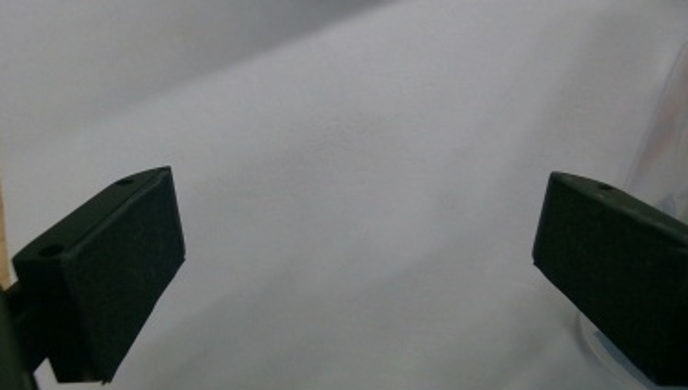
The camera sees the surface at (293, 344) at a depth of 0.116m.
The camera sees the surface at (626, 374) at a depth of 0.114m.
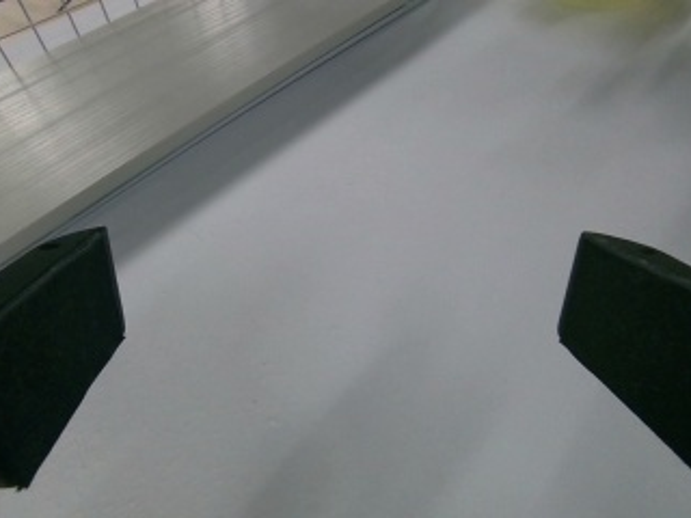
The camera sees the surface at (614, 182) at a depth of 0.235m.
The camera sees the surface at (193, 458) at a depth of 0.154m.
